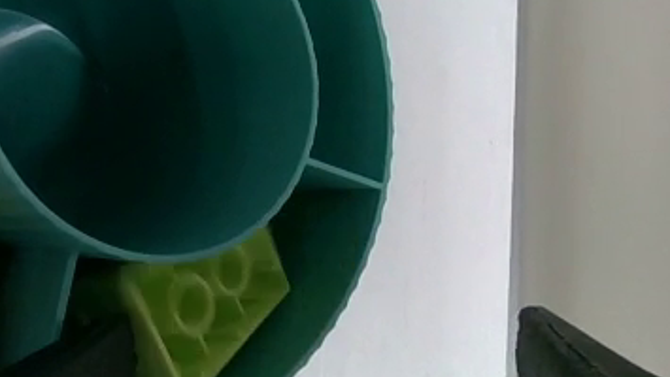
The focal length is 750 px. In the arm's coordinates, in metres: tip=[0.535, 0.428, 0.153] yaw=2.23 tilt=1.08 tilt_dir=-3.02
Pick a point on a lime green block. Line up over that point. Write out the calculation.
Lime green block: pixel (193, 311)
Going straight down, the gripper lands at: (239, 317)
Offset right in the image ≈ -0.012 m
Offset up in the image ≈ 0.002 m
Image right, in the arm's axes = (cos(yaw), sin(yaw)) = (cos(2.23), sin(2.23)) = (-0.612, 0.790)
Image up, in the arm's axes = (-sin(yaw), cos(yaw)) = (-0.790, -0.612)
Move = offset right * image right + offset up * image up = -0.012 * (-0.612, 0.790) + 0.002 * (-0.790, -0.612) = (0.006, -0.011) m
New position = tip + move = (0.535, 0.428) + (0.006, -0.011) = (0.541, 0.417) m
Distance to move = sqrt(0.006^2 + (-0.011)^2) = 0.013 m
Lined up before moving (within 0.02 m)? 0.013 < 0.02, so yes
